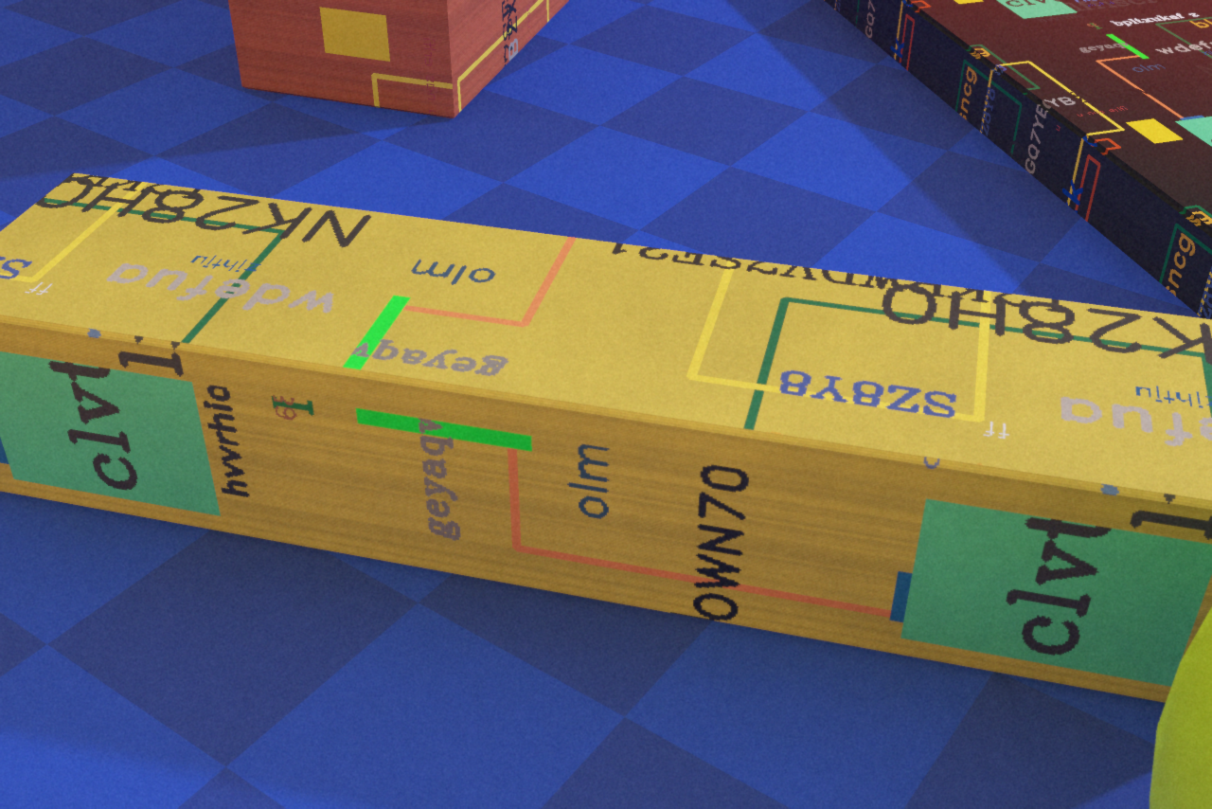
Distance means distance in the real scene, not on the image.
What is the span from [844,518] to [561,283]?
0.057 m

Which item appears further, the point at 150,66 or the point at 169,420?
the point at 150,66

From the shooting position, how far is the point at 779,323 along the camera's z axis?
20.1 centimetres

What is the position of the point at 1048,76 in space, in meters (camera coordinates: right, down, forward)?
(0.103, -0.076, 0.322)

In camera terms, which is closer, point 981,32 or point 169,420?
point 169,420

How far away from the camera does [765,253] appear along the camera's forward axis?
28.9 centimetres

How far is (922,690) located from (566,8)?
26.8cm

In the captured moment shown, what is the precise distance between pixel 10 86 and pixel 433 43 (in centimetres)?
11.5

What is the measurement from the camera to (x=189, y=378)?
7.85 inches

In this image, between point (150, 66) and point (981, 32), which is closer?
point (981, 32)

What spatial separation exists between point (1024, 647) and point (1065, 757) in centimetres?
1.5

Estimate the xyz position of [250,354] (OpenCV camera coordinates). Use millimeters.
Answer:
(-50, -7, 195)

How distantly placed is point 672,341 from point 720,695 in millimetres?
50

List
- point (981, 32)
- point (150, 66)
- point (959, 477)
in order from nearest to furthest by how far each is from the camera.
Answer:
point (959, 477)
point (981, 32)
point (150, 66)

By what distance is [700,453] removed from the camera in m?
0.184

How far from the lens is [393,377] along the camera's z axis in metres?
0.190

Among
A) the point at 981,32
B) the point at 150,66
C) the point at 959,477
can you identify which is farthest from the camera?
the point at 150,66

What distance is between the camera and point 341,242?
220 mm

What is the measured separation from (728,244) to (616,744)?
0.136 metres

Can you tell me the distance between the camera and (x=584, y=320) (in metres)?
0.202

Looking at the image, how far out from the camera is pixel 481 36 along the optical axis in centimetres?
34.7

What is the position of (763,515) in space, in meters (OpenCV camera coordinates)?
(0.021, 0.015, 0.188)

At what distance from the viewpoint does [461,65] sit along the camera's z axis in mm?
338
